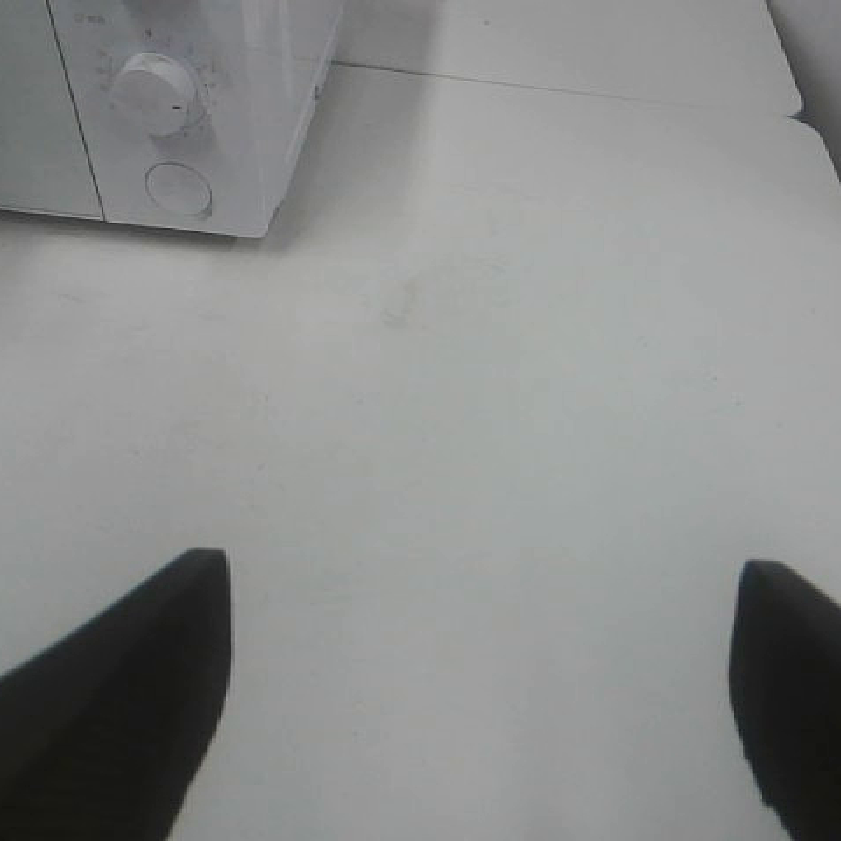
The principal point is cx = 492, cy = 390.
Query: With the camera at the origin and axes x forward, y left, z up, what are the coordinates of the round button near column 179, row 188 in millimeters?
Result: [485, 173, 110]
